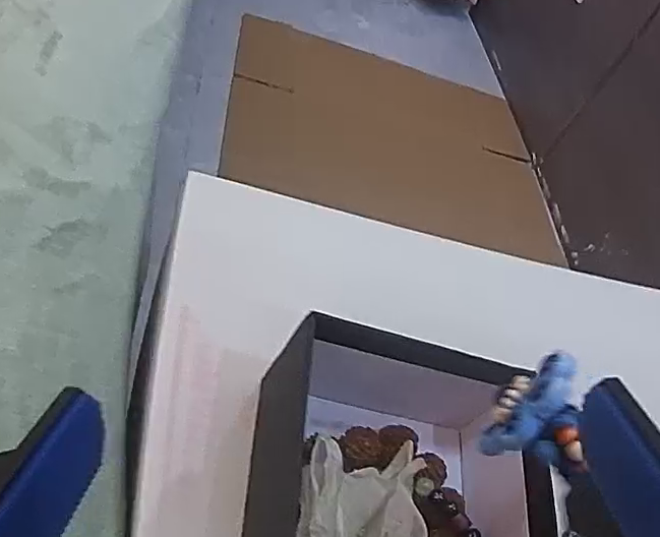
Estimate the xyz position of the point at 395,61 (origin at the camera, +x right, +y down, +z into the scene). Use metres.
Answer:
(0.154, -0.489, 1.422)

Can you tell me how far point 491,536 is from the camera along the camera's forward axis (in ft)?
0.786

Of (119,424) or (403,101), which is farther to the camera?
(403,101)

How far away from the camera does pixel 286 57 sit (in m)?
1.265

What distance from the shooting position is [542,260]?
3.823 ft

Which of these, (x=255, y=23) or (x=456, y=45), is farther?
(x=456, y=45)

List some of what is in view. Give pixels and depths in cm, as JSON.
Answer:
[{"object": "white table", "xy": [445, 256], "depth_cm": 37.5}, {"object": "open black box", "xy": [267, 490], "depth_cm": 21.4}]

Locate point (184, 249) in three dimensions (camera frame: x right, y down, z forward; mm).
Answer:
(-71, -9, 302)

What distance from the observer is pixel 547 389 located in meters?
0.172

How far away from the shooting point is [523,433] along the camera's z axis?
6.61 inches

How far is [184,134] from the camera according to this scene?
1014mm

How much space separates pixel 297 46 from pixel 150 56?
3.181ft

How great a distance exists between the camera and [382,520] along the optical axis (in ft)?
0.717

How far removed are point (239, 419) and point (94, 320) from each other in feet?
0.257

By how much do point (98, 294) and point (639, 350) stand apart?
0.342 metres

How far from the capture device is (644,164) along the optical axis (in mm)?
1030

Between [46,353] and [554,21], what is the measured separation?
1432 mm

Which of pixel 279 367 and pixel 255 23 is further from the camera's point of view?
pixel 255 23
